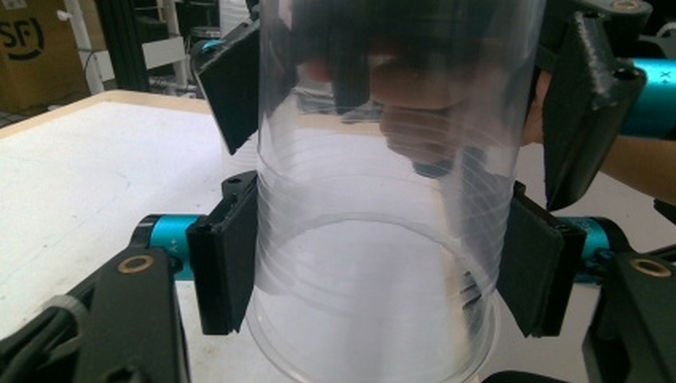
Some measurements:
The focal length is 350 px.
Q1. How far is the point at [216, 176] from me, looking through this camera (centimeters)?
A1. 36.8 cm

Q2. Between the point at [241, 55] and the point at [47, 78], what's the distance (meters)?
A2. 2.678 m

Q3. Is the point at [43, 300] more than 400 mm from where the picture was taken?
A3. No

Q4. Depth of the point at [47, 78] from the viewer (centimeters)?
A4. 206.9 cm

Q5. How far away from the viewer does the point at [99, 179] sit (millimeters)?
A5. 348 mm

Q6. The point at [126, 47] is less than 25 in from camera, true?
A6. No

